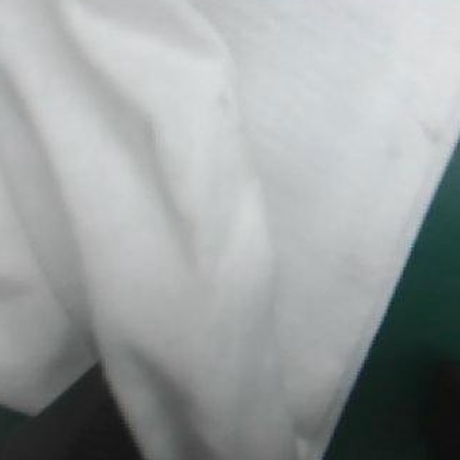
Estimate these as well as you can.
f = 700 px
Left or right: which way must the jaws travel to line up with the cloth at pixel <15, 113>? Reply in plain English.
The lateral correction needed for the cloth at pixel <15, 113> is to the left.
